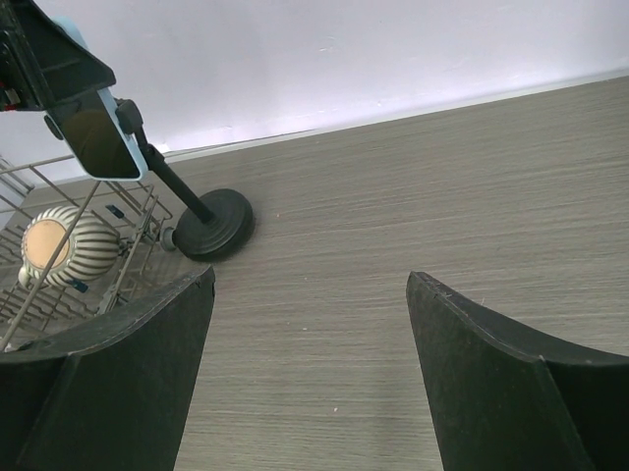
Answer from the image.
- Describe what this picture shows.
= A gripper's two dark jaws reach over a grey-brown wood-grain surface, with a wire rack holding a striped mug and a black stand with a round base on the left.
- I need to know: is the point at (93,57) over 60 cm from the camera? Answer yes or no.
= no
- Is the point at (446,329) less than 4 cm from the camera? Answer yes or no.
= no
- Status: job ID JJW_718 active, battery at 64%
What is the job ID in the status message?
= The job ID is JJW_718.
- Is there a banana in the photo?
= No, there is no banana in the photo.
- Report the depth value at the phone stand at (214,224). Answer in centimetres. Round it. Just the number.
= 51
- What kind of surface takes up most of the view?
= A grey-brown wood-grain surface
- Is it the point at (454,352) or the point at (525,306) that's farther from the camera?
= point at (525,306)
